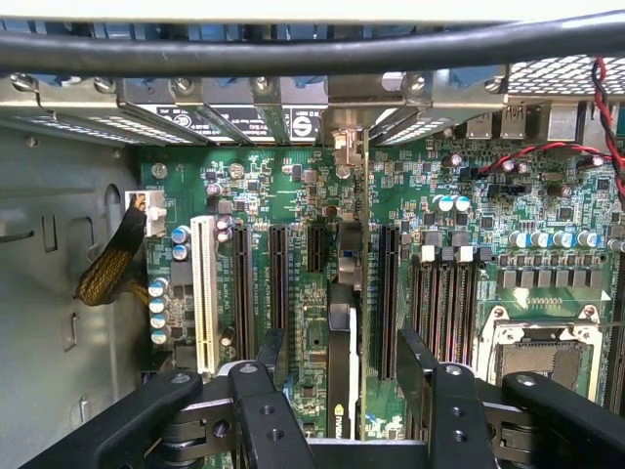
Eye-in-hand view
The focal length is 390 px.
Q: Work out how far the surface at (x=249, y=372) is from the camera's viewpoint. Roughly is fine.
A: Close to 108 mm.
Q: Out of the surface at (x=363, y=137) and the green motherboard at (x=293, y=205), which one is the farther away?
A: Probably the green motherboard at (x=293, y=205).
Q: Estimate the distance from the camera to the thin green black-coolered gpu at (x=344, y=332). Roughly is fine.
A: Roughly 144 mm.
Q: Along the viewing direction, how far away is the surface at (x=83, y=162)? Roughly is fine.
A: Roughly 168 mm.
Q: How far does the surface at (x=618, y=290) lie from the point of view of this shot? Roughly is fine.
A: The depth is 225 mm.
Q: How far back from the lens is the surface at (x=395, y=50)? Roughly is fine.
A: 65 mm, roughly.
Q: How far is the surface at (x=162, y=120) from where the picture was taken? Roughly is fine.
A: Its depth is about 127 mm.
